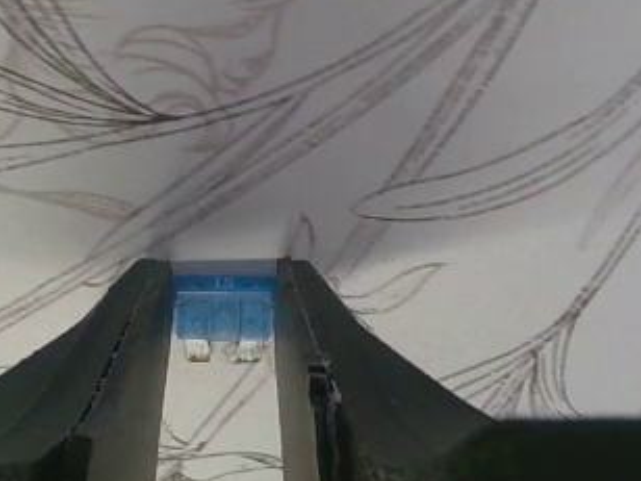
### So how far away from us is the spot at x=155, y=386 in this picture (cm)?
11.8 cm.

### distance the spot at x=127, y=175 and the spot at x=113, y=23
In cm, please.
2.7 cm.

### Between the spot at x=463, y=57 and the spot at x=342, y=380, how far is it (cm)?
6.9 cm.

### The spot at x=152, y=375 and the spot at x=127, y=175: which is further from the camera?
The spot at x=127, y=175.

